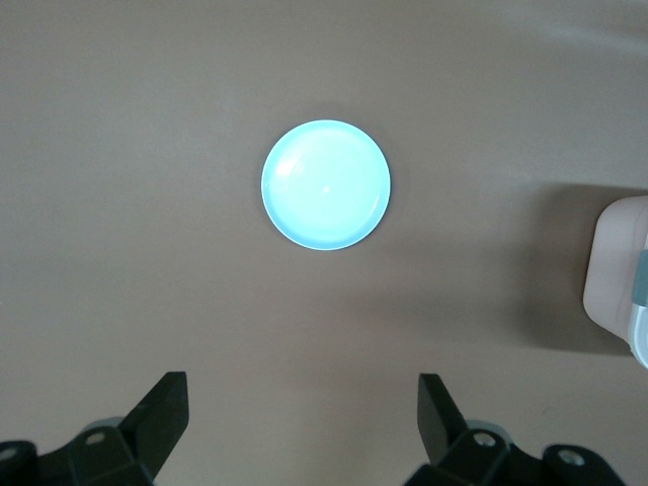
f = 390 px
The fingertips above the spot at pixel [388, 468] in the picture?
Yes.
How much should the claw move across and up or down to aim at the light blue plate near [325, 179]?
0.7 cm right, 12.5 cm up.
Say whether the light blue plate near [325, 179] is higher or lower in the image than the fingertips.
Higher.
